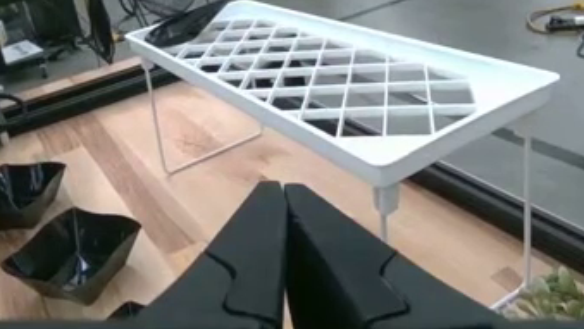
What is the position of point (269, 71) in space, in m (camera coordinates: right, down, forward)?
(-0.016, -0.066, 0.394)

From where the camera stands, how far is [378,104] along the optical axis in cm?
34.0

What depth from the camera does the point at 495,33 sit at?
2.775m

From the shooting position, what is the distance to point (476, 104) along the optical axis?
0.313 meters

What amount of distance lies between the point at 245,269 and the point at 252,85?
1.094ft

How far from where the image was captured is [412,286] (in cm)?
6.8

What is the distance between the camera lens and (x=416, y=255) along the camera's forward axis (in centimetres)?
44.4

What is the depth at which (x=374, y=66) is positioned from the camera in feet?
1.269

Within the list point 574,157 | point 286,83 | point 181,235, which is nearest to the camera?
point 286,83

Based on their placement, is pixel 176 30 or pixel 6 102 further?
pixel 6 102

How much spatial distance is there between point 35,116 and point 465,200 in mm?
536

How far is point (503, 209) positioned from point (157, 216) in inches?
11.62

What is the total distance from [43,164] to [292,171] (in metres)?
0.252

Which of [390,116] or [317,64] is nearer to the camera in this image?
[390,116]

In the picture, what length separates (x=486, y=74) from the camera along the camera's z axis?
0.345 metres

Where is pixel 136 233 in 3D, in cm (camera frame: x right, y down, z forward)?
(-12.7, 5.6, 45.3)

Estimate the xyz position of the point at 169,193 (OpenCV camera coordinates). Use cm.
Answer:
(-12.1, 2.9, 54.8)

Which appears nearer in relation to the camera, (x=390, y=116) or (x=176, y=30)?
(x=390, y=116)

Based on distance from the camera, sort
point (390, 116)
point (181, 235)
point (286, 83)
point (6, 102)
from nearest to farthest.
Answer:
point (390, 116)
point (286, 83)
point (181, 235)
point (6, 102)

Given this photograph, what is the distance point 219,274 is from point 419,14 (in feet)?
10.529

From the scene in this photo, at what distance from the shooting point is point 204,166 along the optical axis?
58.9cm

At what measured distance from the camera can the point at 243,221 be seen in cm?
8.7
